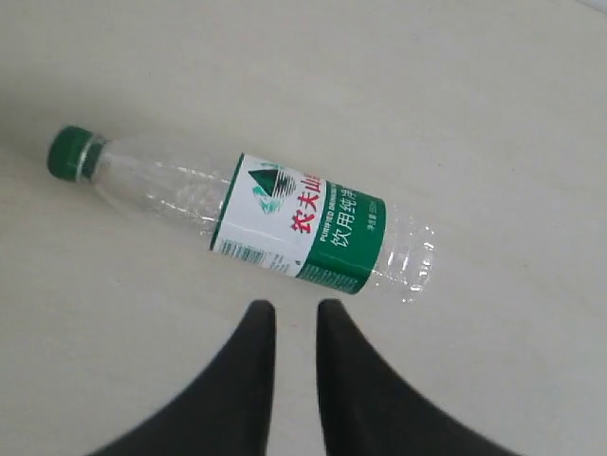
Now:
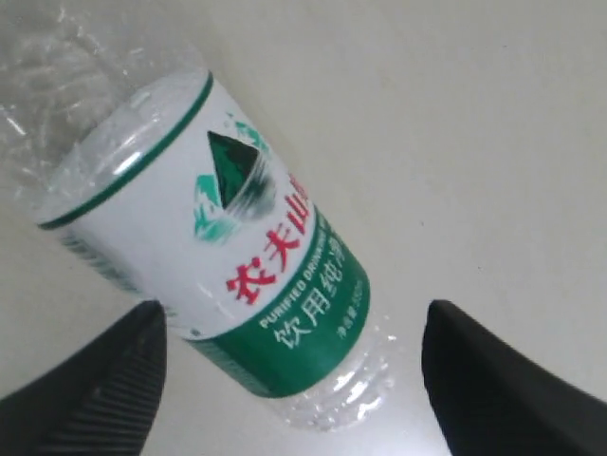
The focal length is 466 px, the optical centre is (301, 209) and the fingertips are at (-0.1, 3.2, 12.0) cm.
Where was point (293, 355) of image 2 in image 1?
[350, 250]
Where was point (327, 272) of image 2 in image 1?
[344, 203]
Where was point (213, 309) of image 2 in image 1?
[295, 244]
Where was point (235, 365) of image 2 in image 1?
[329, 272]
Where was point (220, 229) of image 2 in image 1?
[274, 205]
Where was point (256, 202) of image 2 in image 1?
[285, 188]
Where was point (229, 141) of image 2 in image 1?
[259, 171]
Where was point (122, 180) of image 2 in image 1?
[224, 205]
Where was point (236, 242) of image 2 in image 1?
[284, 207]
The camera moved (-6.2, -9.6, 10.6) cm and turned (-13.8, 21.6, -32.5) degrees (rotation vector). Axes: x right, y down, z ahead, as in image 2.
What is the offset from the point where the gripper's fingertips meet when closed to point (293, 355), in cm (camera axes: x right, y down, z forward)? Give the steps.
Same point in image 1: (350, 250)
Lens distortion: small
Corrected for the turn = (350, 250) rotated by (13.8, -21.6, 32.5) degrees = (181, 111)
Disparity in y = 111 - 355 = -244 px
Pixels from centre = 111 - 209 = -98 px
Depth = (focal length * move down - pixels from centre * move ahead) / disparity = (466 * (-9.6) - (-98) * 10.6) / (-244) = (-4473.6 - (-1038.8)) / (-244) = -3434.8 / (-244) = 14.1 cm
Right of the camera = (x - centre x) * depth / focal length = (293 - 301) * 14.1 / 466 = -0.2 cm
Down from the camera = (y - centre y) * depth / focal length = (355 - 209) * 14.1 / 466 = 4.4 cm
Offset = (right, down, depth) - fingertips = (-0.2, 4.4, 14.1) - (-0.1, 3.2, 12.0) = (-0.1, 1.2, 2.1) cm
Between the fingers? no
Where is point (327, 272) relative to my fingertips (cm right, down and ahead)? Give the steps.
Same point in image 1: (344, 203)
Lens distortion: small
Corrected for the turn = (344, 203) rotated by (13.8, -21.6, 32.5) degrees = (202, 66)
Disparity in y = 66 - 272 = -206 px
Pixels from centre = 66 - 209 = -143 px
Depth = (focal length * move down - pixels from centre * move ahead) / disparity = (466 * (-9.6) - (-143) * 10.6) / (-206) = (-4473.6 - (-1515.8)) / (-206) = -2957.8 / (-206) = 14.4 cm
Right of the camera = (x - centre x) * depth / focal length = (327 - 301) * 14.4 / 466 = 0.8 cm
Down from the camera = (y - centre y) * depth / focal length = (272 - 209) * 14.4 / 466 = 1.9 cm
Offset = (right, down, depth) - fingertips = (0.8, 1.9, 14.4) - (-0.1, 3.2, 12.0) = (0.9, -1.3, 2.4) cm
Between the fingers? no
